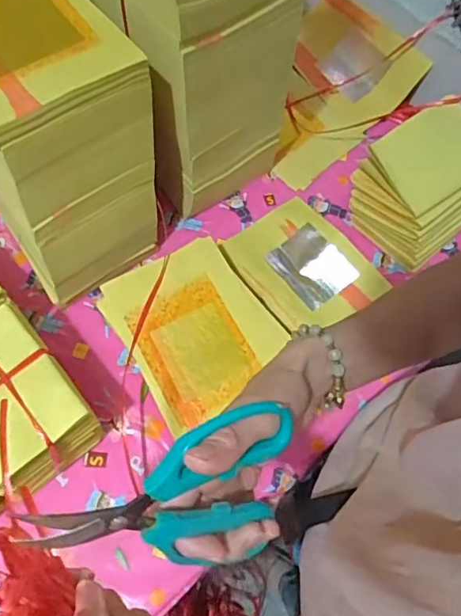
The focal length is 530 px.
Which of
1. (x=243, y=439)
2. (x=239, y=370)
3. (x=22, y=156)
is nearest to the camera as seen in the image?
(x=243, y=439)

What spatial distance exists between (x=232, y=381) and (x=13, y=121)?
0.362 meters

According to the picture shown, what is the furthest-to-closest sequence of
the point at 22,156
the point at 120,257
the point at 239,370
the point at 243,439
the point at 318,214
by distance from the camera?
1. the point at 318,214
2. the point at 120,257
3. the point at 239,370
4. the point at 22,156
5. the point at 243,439

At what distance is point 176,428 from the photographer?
1.979 feet

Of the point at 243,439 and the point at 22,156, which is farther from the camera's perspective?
the point at 22,156

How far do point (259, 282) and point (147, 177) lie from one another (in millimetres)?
213

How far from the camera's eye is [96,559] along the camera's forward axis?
23.56 inches

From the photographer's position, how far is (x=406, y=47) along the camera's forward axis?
2.563 feet

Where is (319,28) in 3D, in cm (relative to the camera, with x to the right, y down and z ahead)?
(15.6, -48.7, 90.8)

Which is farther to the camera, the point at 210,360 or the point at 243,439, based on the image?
the point at 210,360

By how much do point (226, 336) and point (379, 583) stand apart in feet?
1.235

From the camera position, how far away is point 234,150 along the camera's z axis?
671mm

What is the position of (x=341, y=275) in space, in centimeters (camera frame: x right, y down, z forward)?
(15.2, -4.6, 73.3)

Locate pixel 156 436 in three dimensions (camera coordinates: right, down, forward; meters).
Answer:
(-0.092, 0.158, 0.657)

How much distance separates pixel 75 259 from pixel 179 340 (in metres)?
0.161

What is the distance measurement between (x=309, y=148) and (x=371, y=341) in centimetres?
51.4

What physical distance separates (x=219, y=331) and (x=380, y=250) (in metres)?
0.268

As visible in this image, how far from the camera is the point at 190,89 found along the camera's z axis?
21.30 inches

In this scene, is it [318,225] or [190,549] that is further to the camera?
[318,225]

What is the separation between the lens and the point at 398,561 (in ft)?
1.019

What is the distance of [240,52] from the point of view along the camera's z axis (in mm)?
526

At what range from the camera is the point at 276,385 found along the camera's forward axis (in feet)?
1.028

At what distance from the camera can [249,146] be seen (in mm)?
688
